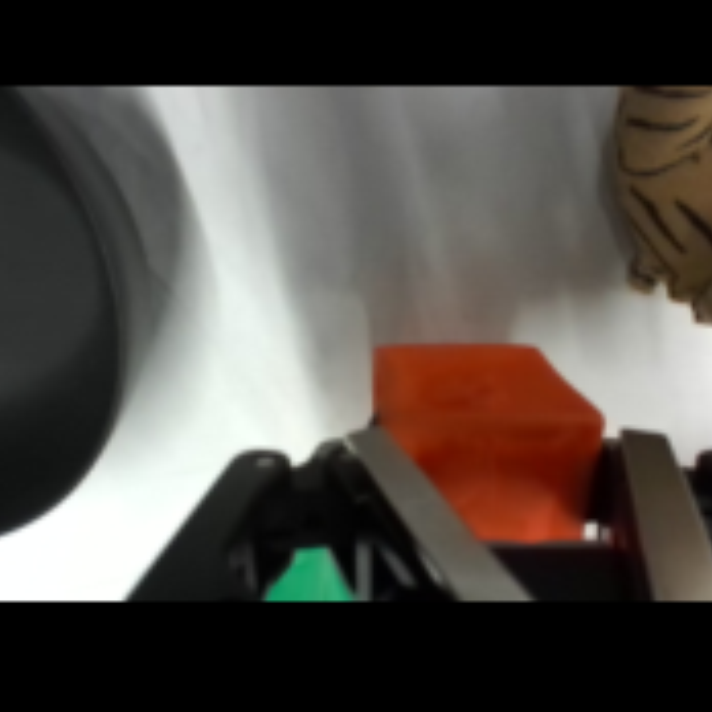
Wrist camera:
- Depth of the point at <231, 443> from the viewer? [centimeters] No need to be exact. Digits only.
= 22
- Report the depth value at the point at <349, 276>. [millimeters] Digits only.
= 197
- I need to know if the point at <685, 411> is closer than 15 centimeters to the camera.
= nope
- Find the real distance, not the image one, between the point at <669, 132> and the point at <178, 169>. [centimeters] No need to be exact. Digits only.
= 16
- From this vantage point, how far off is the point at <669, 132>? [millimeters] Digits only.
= 138
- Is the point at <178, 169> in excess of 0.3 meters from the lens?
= nope
